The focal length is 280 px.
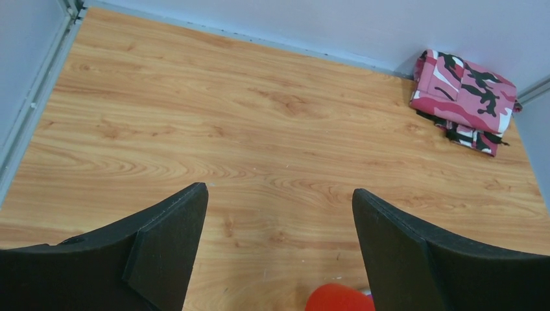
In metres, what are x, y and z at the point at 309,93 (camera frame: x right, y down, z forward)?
(0.065, -0.144, 0.624)

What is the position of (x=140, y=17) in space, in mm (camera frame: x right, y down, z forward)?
(-293, -295, 581)

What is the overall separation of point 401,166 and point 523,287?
0.609 meters

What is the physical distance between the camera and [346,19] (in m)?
0.618

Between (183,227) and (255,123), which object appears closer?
(183,227)

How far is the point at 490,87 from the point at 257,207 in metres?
0.642

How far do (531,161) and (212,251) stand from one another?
911 mm

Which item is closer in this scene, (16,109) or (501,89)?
(16,109)

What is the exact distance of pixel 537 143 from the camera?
0.787 metres

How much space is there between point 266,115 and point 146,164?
0.242m

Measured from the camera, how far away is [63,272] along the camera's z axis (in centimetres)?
5.3

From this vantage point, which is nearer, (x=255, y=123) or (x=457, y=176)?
(x=255, y=123)

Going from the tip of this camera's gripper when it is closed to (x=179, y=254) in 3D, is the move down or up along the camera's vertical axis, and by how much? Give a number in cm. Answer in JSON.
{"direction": "down", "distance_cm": 2.0}

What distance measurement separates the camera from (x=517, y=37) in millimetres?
650

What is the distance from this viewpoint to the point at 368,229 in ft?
0.399

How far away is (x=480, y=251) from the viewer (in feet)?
0.231

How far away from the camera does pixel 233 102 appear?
1.841 feet

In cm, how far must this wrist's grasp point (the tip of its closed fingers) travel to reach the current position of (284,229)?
35.5

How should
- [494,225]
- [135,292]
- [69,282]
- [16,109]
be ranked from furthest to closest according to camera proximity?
[494,225], [16,109], [135,292], [69,282]

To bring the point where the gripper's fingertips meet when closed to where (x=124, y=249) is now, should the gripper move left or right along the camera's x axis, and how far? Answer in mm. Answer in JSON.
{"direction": "left", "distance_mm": 40}

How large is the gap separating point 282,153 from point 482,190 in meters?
0.490

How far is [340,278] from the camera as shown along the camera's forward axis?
48.0 centimetres

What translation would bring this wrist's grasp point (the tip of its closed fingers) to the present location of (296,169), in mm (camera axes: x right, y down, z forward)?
(32, 3, 391)

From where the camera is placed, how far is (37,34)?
0.502 m

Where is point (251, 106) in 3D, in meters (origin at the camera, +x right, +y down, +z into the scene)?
(-0.058, -0.105, 0.569)

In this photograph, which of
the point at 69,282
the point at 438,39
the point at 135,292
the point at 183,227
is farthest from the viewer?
the point at 438,39

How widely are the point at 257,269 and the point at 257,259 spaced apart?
0.052ft
